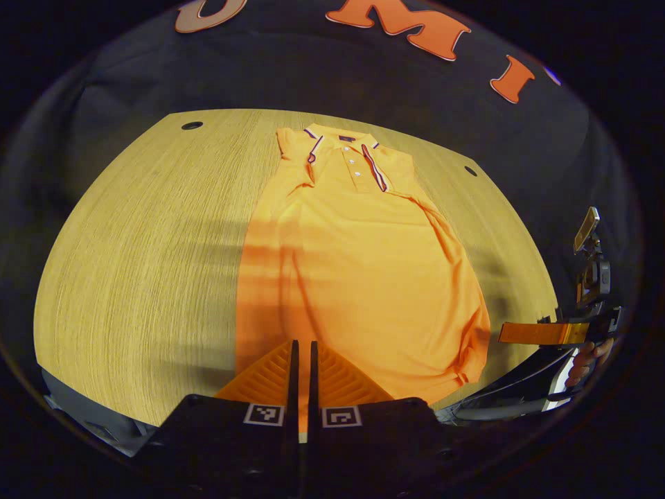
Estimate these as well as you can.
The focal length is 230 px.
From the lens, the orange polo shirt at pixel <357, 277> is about 26 centimeters away.
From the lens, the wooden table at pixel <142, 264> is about 19 centimeters away.
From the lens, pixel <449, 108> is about 49 centimeters away.
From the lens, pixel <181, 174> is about 29 centimeters away.
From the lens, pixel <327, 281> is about 25 centimeters away.
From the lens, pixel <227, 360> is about 17 centimeters away.
